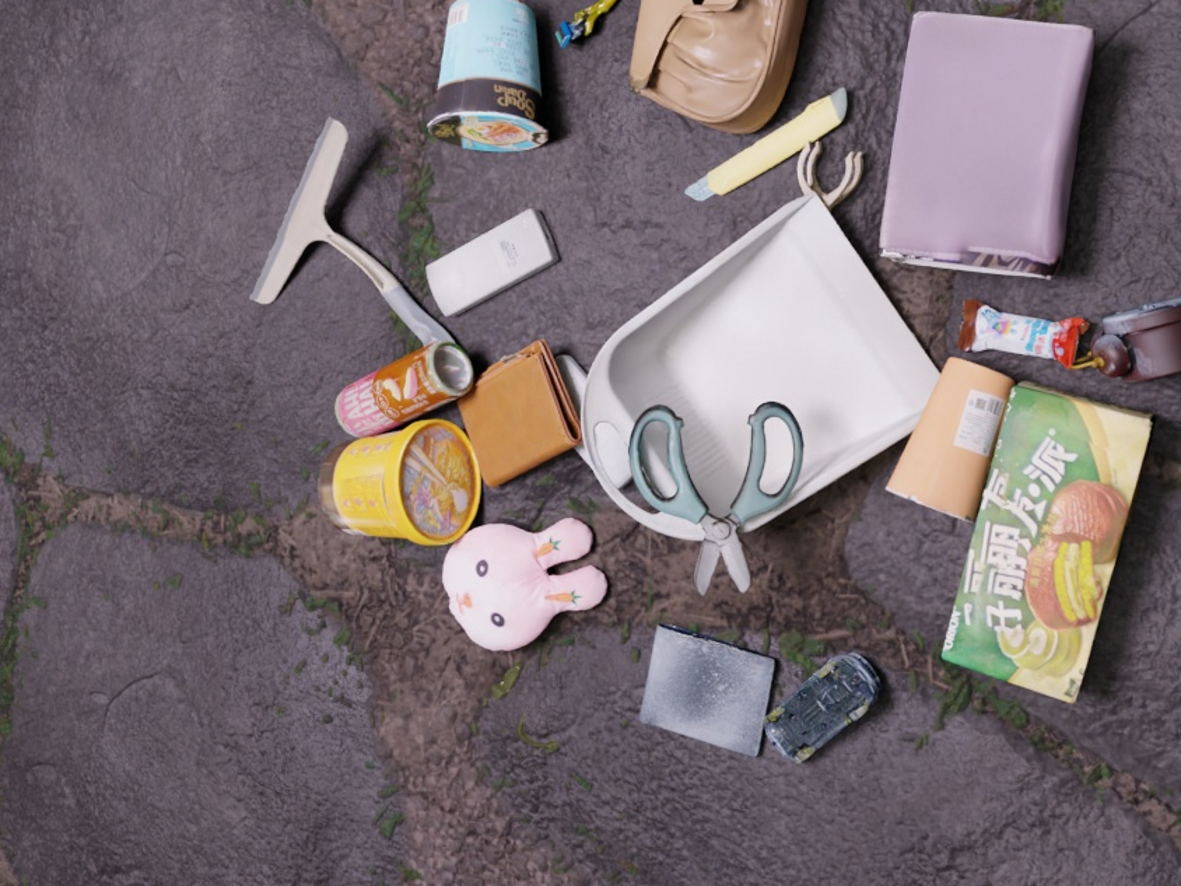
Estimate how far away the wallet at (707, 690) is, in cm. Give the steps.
Edges: (647, 672), (768, 708)
True size across the view ≈ 11.6 cm
Size in the image = √((768 - 647)² + (708 - 672)²) = 126 px
Focal length ≈ 1280 px
Distance = focal length × true size / size in the image = 1280 × 11.6 / 126 = 117.8 cm
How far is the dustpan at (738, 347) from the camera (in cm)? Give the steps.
Edges: (602, 487), (885, 292)
True size across the view ≈ 28.8 cm
Size in the image = √((885 - 602)² + (487 - 292)²) = 344 px
Distance = focal length × true size / size in the image = 1280 × 28.8 / 344 = 107.2 cm
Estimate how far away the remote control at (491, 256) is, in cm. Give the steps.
Edges: (431, 293), (548, 231)
True size across the view ≈ 12.8 cm
Size in the image = √((548 - 431)² + (293 - 231)²) = 132 px
Distance = focal length × true size / size in the image = 1280 × 12.8 / 132 = 124.1 cm
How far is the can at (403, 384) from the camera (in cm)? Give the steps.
Edges: (337, 420), (470, 358)
True size across the view ≈ 14.1 cm
Size in the image = √((470 - 337)² + (420 - 358)²) = 147 px
Distance = focal length × true size / size in the image = 1280 × 14.1 / 147 = 122.8 cm
